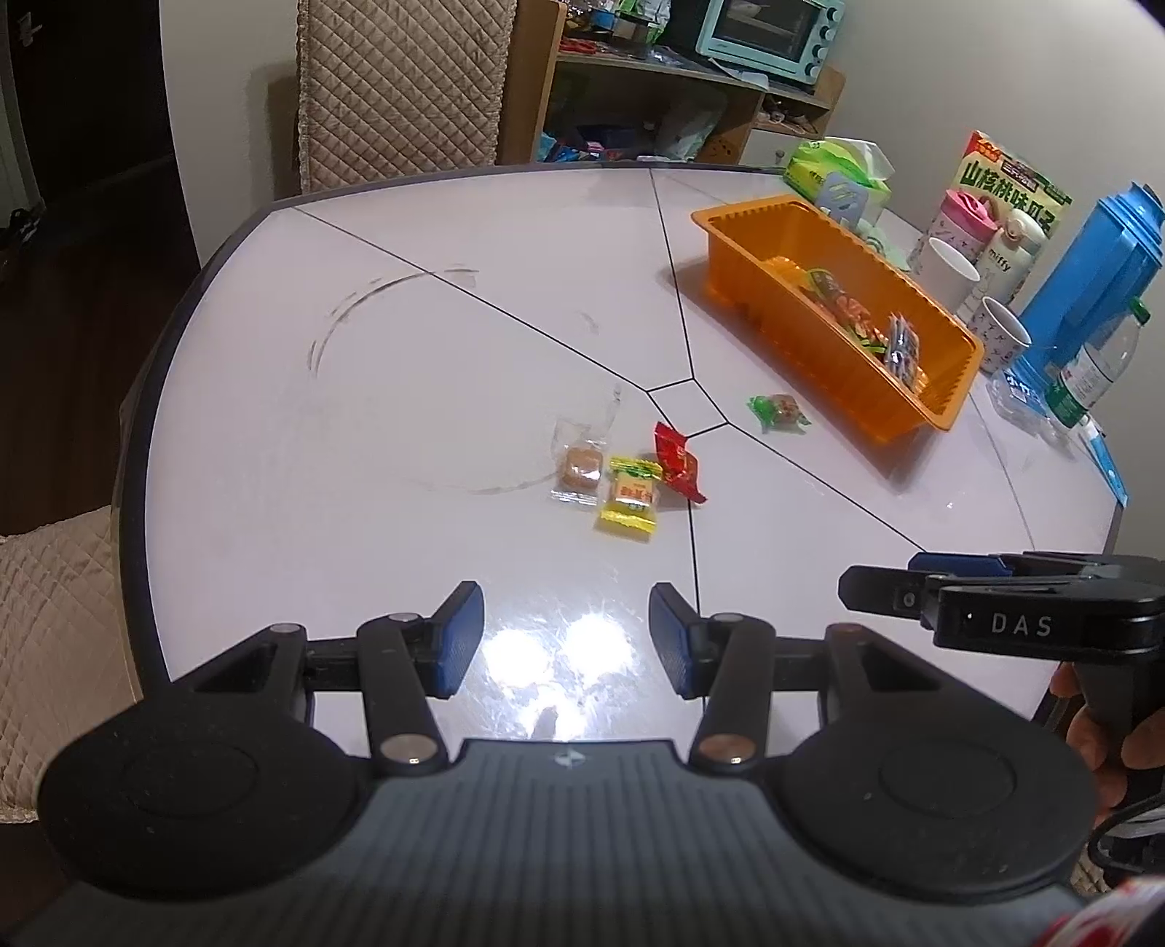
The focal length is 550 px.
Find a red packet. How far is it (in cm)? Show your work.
Pixel: (678, 462)
Opposite edges: (665, 424), (690, 501)
Apparent span = sqrt((690 - 665)^2 + (501 - 424)^2) = 81 px
Real span: about 5.0 cm
Distance from the camera = focal length * real span / apparent span = 550 * 5.0 / 81 = 34.0 cm
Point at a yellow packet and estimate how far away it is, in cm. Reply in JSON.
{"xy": [631, 497], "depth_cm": 30.8}
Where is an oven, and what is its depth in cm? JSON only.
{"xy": [771, 32], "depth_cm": 99.9}
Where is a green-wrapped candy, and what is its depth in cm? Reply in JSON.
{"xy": [781, 411], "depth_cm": 37.3}
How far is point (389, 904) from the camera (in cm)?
3.5
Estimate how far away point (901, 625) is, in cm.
30.4
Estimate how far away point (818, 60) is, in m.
1.07
